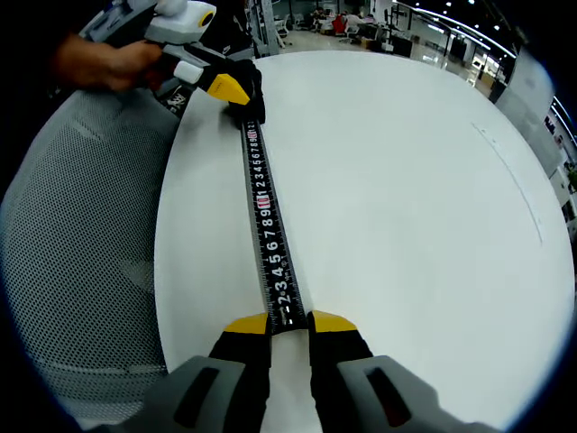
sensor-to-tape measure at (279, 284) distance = 13 cm
